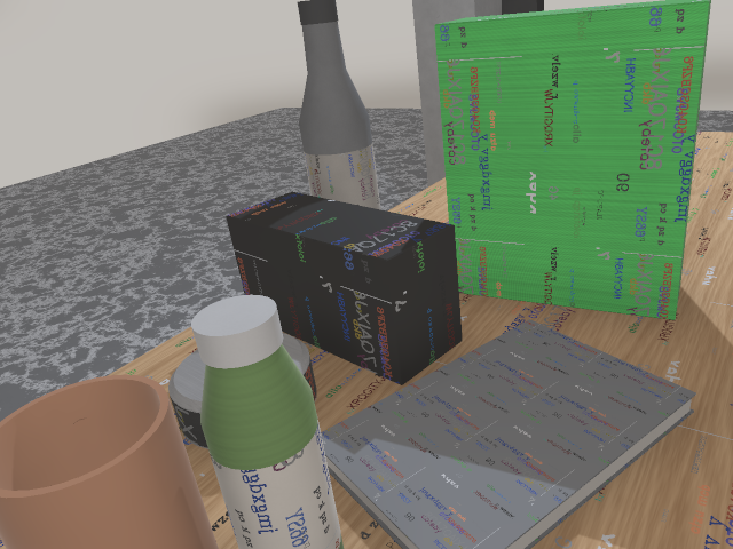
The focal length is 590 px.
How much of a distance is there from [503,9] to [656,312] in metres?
1.874

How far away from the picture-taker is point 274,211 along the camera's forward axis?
0.456 m

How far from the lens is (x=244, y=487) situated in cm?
22.3

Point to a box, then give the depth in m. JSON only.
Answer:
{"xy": [354, 279], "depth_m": 0.374}

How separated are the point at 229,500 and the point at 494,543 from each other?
0.111 meters

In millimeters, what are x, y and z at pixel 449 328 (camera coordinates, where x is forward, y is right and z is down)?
(406, 57, 37)

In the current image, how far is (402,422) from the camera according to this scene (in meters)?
0.330

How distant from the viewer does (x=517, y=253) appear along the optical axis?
1.465ft

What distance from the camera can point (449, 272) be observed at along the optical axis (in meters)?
0.391

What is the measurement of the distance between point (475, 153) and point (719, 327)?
20.8 cm

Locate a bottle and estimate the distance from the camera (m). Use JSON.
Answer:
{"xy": [333, 116], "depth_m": 0.481}

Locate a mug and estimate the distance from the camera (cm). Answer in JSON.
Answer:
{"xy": [100, 500], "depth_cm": 19.9}

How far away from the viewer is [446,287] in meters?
0.392

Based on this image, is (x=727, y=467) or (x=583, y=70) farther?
(x=583, y=70)

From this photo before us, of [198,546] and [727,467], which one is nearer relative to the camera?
[198,546]

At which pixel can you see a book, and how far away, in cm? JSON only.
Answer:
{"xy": [501, 440], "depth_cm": 30.5}

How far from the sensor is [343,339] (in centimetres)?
41.0

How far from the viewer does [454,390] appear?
1.146 feet

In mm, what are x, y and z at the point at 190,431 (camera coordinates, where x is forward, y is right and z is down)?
(348, -100, 90)

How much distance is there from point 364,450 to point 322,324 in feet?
0.413

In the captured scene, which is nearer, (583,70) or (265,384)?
(265,384)
